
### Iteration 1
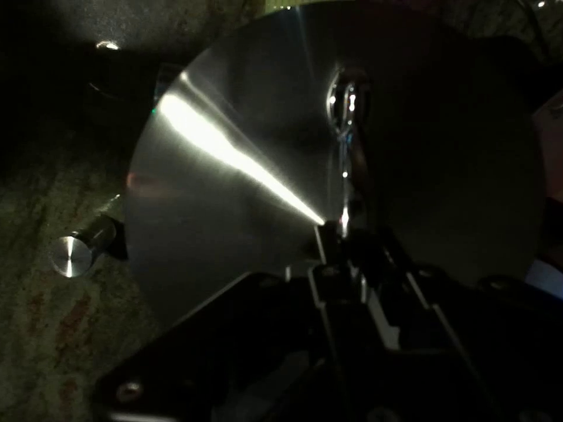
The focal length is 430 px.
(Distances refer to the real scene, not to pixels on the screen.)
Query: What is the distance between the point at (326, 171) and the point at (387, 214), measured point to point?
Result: roughly 35 mm
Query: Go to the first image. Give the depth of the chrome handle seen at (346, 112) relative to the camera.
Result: Roughly 161 mm from the viewpoint.

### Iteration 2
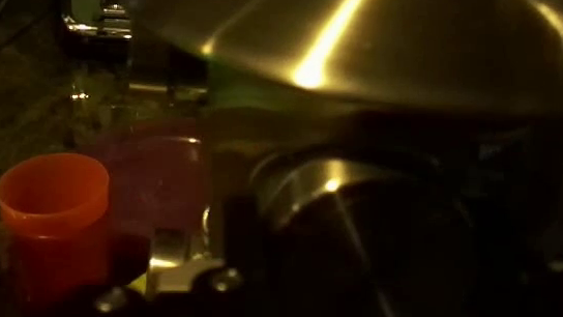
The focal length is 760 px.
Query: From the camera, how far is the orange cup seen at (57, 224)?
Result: Its depth is about 487 mm.

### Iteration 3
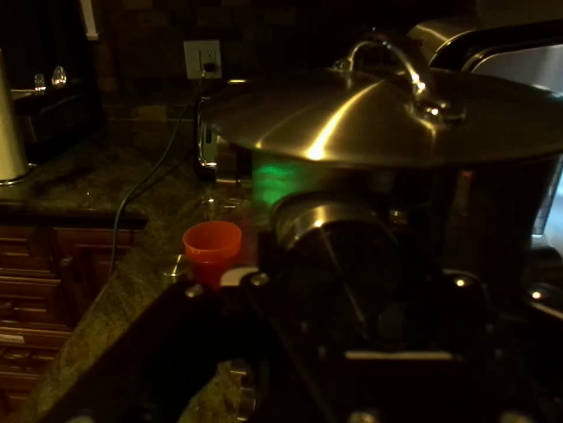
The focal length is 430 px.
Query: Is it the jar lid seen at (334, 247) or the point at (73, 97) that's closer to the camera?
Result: The jar lid seen at (334, 247) sits closer.
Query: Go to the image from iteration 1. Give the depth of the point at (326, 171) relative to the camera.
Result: It's roughly 177 mm from the lens.
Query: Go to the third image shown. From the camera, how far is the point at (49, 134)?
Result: The camera is 1119 mm from the point at (49, 134).
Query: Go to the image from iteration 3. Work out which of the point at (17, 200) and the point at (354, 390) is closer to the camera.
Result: That's the point at (354, 390).
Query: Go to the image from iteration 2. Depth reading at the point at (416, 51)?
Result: About 144 mm.
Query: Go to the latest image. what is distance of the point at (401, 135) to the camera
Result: Around 158 mm.
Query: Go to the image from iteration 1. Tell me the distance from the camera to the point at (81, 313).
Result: Approximately 557 mm.
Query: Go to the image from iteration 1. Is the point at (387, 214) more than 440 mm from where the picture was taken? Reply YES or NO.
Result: NO
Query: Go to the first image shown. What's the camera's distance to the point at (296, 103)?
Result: 169 mm, roughly.
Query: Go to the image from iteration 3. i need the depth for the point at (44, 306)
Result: Its depth is about 1031 mm.
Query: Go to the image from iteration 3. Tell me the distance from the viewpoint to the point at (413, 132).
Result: The point at (413, 132) sits about 159 mm away.
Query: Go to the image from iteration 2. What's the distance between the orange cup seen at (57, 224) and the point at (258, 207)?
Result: Roughly 363 mm.
